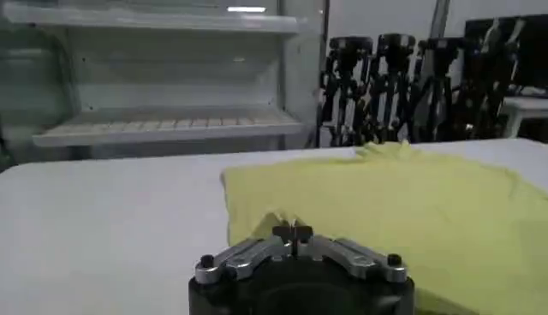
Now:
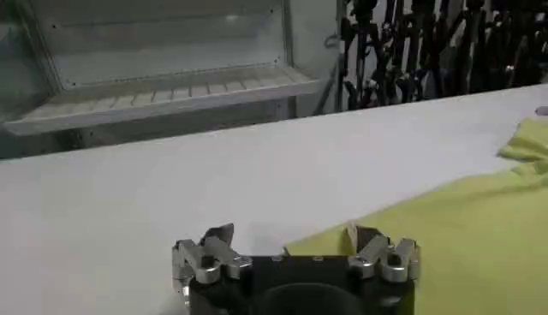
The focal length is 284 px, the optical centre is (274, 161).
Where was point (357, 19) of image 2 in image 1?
[340, 75]
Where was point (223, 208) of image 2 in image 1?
[202, 204]
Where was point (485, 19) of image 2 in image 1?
[450, 83]
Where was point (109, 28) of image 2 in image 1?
[129, 65]
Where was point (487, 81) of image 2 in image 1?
[452, 136]
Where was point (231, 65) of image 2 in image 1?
[230, 104]
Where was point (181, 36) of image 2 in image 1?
[190, 76]
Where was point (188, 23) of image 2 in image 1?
[197, 66]
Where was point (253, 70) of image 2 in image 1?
[248, 110]
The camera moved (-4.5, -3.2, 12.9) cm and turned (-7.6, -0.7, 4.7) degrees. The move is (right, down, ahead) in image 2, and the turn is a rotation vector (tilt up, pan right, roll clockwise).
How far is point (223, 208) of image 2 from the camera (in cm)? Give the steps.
Match in image 1: (202, 204)
Lens distortion: small
Corrected for the turn = (202, 204) rotated by (7.6, 0.7, -4.7) degrees = (209, 171)
Shift in y = 171 - 208 = -37 px
Pixels from centre = 171 - 161 = 10 px
Depth = (focal length · move down - pixels from centre · move ahead) / shift = (284 · (-3.2) - 10 · 12.9) / (-37) = (-908.8 - 129) / (-37) = -1037.8 / (-37) = 28.0 cm
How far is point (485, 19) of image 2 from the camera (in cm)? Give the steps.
Match in image 1: (450, 83)
Lens distortion: small
Corrected for the turn = (450, 83) rotated by (7.6, 0.7, -4.7) degrees = (455, 24)
Shift in x = 455 - 485 = -30 px
Pixels from centre = 455 - 274 = 181 px
Depth = (focal length · move right - pixels from centre · move ahead) / shift = (284 · (-4.5) - 181 · 12.9) / (-30) = (-1278 - 2334.9) / (-30) = -3612.9 / (-30) = 120.4 cm
